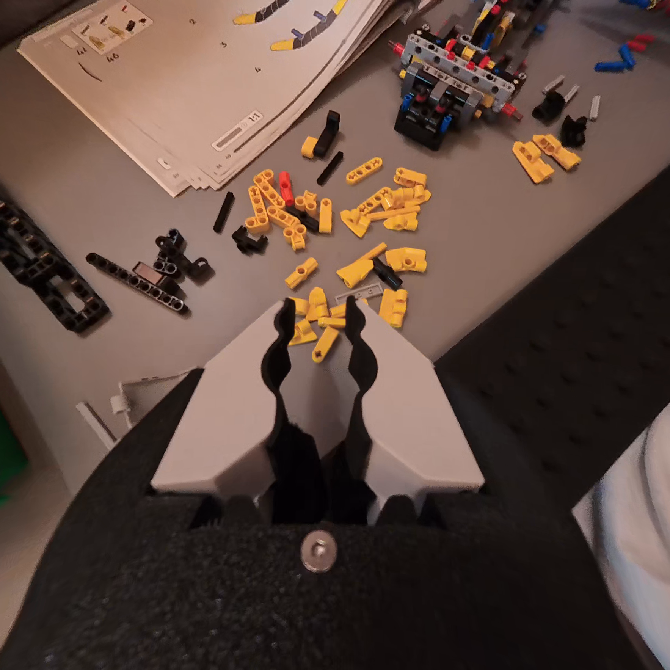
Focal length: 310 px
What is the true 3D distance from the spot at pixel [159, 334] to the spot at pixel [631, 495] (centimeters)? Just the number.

31.0

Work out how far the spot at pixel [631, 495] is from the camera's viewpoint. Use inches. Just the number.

7.7

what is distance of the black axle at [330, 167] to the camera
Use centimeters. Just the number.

22.4

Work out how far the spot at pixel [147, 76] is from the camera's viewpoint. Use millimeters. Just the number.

235

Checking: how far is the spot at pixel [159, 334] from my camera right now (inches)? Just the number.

7.3

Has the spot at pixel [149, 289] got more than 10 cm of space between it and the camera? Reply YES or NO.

YES

